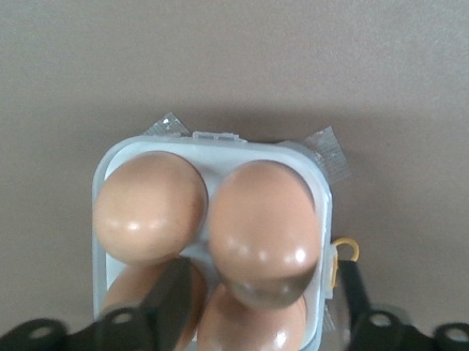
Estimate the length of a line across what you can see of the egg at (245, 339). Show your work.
Real size ≈ 3.8 cm
Edges: (198, 332), (299, 348)
Size in the image = sqrt((299 - 198)^2 + (348 - 332)^2) = 102 px
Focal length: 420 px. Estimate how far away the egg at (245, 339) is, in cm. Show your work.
Depth = focal length * real size / size in the image = 420 * 3.8 / 102 = 15.6 cm
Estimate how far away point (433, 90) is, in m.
0.19
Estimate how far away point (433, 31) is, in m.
0.19
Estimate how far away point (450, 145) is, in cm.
19.4
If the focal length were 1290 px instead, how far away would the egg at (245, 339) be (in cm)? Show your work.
Depth = focal length * real size / size in the image = 1290 * 3.8 / 102 = 48.1 cm
